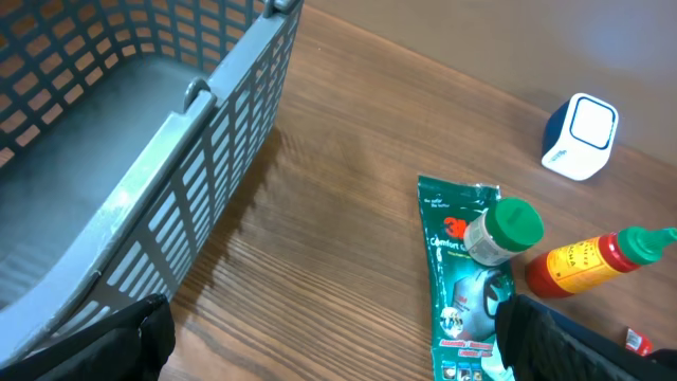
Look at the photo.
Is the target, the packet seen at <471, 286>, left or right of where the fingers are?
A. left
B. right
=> B.
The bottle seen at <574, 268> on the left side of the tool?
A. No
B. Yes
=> A.
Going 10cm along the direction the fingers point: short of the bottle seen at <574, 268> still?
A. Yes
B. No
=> A.
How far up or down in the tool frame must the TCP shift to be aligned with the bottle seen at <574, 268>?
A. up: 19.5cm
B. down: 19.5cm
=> B.
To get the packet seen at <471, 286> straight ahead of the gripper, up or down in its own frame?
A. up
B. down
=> B.
